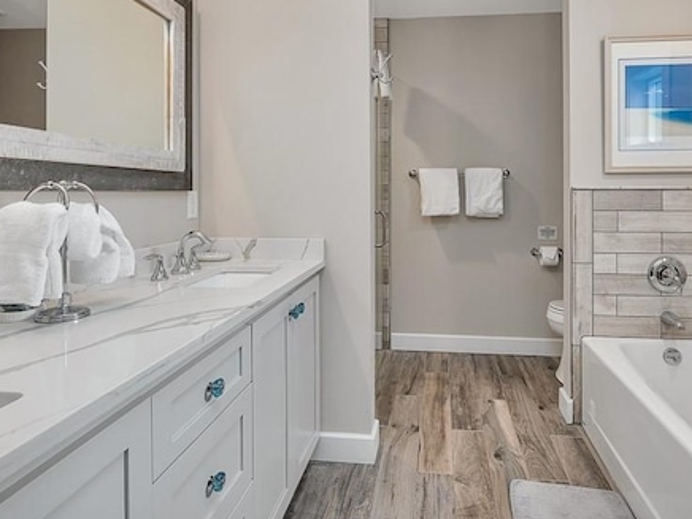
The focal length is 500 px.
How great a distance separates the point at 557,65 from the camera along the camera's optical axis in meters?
3.38

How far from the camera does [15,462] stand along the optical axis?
2.03 feet

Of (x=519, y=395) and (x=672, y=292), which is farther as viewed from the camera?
(x=519, y=395)

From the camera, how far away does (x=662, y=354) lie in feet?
7.45

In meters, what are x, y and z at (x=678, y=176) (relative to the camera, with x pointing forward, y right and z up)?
(2.30, 1.65, 0.41)

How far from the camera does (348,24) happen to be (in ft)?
6.91

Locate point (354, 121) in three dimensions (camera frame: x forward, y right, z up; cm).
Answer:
(213, 4, 60)

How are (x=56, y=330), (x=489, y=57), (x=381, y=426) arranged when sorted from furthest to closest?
1. (x=489, y=57)
2. (x=381, y=426)
3. (x=56, y=330)

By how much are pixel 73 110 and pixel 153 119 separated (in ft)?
1.46

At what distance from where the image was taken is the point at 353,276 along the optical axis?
7.24ft

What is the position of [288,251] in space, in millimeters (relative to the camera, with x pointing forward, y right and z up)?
(2234, -250, 39)

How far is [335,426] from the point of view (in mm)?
2284

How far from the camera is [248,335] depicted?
1.39 metres

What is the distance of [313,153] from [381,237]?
5.19ft

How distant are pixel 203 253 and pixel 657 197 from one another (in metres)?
2.18

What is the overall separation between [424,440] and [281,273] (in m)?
1.17

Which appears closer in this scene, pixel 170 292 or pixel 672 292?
pixel 170 292

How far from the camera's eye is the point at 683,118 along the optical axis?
2257 mm

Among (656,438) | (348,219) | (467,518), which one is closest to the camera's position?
(656,438)

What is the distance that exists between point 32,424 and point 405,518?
1.53 meters

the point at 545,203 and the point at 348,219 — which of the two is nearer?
the point at 348,219

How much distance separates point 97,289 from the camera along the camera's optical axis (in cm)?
158

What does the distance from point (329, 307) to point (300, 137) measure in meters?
0.76
